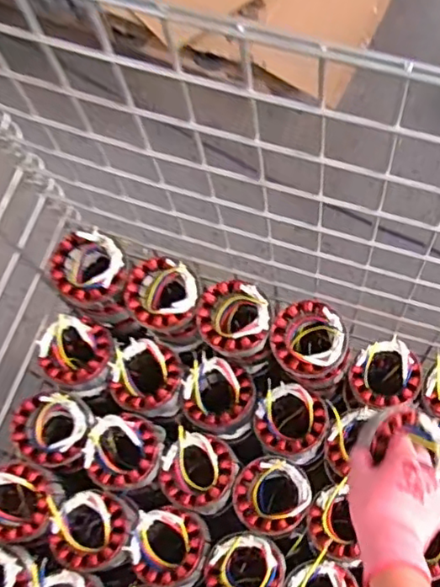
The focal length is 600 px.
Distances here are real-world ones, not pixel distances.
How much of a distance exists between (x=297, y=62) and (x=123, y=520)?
0.888 m

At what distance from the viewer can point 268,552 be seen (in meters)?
0.612

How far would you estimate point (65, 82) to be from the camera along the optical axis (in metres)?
0.498

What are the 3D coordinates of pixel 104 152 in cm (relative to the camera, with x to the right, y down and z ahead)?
(-9.4, -11.5, 57.5)

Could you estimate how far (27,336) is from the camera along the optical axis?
716mm

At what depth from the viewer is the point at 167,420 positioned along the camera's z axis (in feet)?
2.447

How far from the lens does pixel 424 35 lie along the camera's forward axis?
1.395m

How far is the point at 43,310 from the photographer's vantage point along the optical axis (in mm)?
734

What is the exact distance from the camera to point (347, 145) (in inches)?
53.01

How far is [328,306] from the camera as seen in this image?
66.5cm

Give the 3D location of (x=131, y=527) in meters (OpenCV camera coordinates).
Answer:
(-0.096, 0.267, 0.662)

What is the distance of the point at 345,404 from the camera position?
0.726m

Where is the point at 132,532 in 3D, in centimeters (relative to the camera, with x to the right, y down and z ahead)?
(-9.4, 27.1, 65.5)
